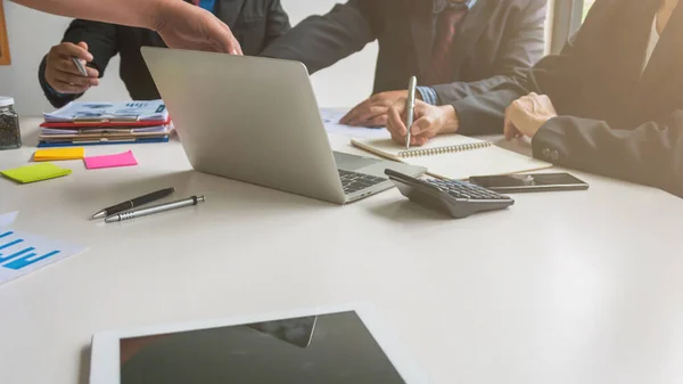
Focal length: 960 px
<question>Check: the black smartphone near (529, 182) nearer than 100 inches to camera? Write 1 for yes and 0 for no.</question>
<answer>1</answer>
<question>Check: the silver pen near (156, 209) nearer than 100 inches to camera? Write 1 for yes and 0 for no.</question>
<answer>1</answer>
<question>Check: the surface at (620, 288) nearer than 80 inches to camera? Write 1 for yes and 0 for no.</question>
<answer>1</answer>
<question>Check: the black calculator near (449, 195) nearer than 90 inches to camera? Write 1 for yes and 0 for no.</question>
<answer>1</answer>
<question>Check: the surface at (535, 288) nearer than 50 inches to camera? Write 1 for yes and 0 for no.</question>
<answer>1</answer>
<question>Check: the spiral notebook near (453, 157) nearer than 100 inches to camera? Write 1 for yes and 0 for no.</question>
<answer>1</answer>
